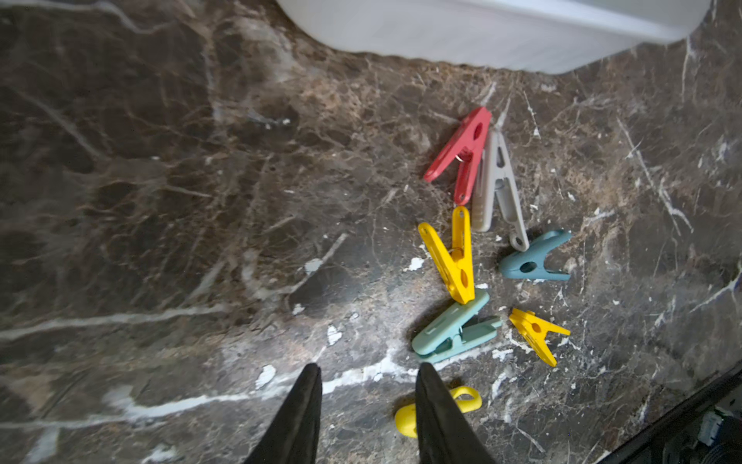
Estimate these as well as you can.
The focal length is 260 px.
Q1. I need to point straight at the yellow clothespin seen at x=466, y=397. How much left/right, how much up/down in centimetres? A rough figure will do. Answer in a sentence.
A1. Shift it 7 cm right and 8 cm down.

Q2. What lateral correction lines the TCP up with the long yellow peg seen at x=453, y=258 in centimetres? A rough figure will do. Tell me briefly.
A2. Something like 5 cm right.

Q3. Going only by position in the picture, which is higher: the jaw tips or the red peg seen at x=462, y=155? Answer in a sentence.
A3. In the picture, the red peg seen at x=462, y=155 appears higher than the jaw tips.

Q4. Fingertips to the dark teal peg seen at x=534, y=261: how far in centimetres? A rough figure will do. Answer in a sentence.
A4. It measures 14 cm.

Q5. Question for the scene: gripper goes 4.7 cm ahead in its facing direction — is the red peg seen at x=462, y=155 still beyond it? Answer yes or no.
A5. Yes

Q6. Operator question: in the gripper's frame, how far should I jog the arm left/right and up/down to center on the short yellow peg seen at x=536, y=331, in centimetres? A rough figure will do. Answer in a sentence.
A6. It's 12 cm right and 6 cm down.

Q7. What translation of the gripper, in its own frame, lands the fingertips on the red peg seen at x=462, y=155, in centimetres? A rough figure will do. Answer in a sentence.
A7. Move the gripper 6 cm right, 5 cm up and 10 cm forward.

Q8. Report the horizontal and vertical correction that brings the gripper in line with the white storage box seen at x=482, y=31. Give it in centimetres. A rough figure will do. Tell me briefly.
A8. Approximately 5 cm right and 11 cm up.

